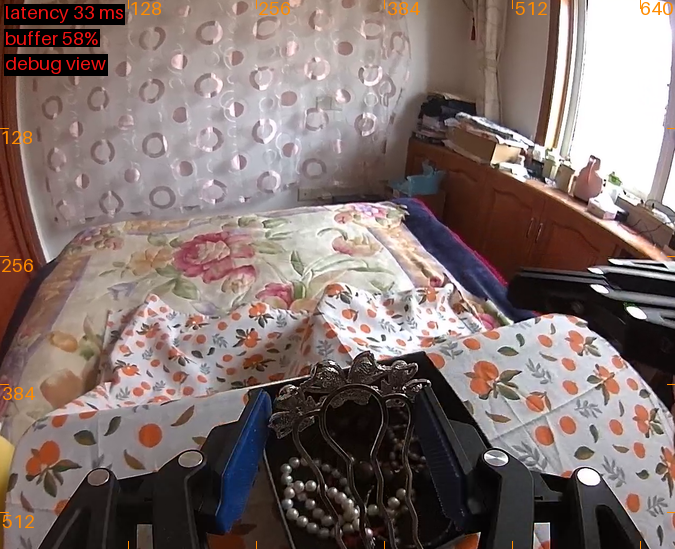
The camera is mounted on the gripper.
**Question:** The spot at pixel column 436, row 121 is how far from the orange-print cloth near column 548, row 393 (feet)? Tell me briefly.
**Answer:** Approximately 7 feet.

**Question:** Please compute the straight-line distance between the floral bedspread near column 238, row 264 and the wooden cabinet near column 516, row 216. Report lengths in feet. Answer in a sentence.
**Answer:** It comes to 4 feet.

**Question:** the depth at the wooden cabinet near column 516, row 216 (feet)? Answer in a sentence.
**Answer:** I'd say 5 feet.

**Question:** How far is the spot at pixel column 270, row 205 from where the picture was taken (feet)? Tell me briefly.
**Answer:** Around 7 feet.

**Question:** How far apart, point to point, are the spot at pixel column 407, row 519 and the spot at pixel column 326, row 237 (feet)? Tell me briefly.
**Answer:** Best guess: 3 feet.

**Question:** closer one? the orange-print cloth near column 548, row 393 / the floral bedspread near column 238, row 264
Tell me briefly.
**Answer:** Looks like the orange-print cloth.

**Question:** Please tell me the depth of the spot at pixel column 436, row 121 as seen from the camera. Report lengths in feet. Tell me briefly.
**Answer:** About 6 feet.

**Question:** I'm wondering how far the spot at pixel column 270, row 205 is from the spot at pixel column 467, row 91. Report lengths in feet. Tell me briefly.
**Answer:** Approximately 5 feet.

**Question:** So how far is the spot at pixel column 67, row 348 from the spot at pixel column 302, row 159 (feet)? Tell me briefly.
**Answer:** 6 feet

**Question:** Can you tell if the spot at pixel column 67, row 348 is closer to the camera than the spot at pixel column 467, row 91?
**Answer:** yes

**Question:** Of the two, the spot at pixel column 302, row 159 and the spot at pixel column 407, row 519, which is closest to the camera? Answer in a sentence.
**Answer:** The spot at pixel column 407, row 519 is closer to the camera.

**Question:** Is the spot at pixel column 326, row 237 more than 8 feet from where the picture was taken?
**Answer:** no

